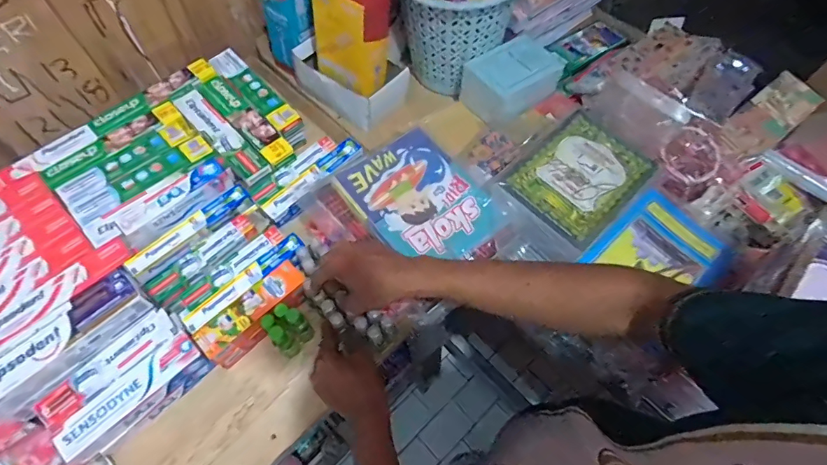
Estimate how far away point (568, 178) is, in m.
0.645
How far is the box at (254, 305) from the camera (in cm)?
64.4
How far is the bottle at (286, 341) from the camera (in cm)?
63.3
